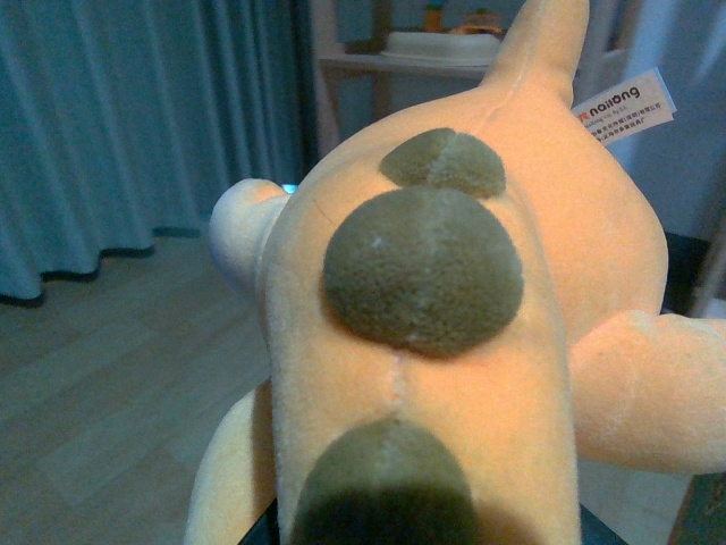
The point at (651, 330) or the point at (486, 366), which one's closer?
The point at (486, 366).
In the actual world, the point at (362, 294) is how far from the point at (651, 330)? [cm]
8.2 centimetres.
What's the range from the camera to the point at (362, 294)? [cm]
6.2 centimetres.
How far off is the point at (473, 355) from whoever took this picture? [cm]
6.6 centimetres.
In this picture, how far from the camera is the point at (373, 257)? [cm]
6.1 centimetres.
